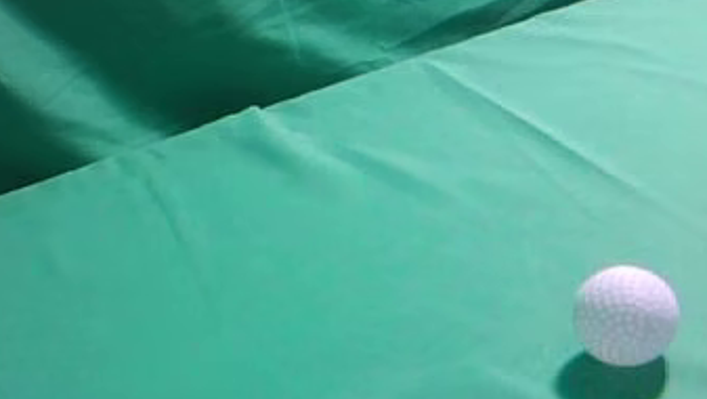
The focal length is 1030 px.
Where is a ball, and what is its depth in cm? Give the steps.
Pixel: (626, 311)
Edges: (627, 267), (627, 366)
Size in the image = 366 - 267 = 99 px
Actual size ≈ 3.9 cm
Distance = focal length × actual size / size in the image = 1030 × 3.9 / 99 = 40.6 cm
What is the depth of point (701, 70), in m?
0.645
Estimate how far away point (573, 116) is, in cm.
63.4
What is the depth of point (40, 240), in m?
0.663
